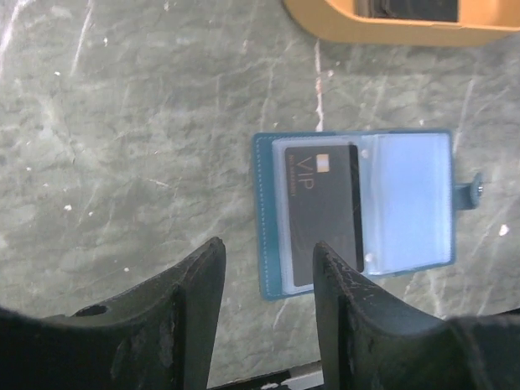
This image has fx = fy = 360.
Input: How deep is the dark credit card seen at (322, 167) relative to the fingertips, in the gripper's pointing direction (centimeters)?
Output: approximately 8.2 centimeters
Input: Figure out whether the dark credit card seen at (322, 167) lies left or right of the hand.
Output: right
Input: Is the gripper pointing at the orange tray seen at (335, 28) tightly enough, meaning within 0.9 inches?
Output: no
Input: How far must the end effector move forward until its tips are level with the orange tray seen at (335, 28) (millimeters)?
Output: approximately 132 millimeters
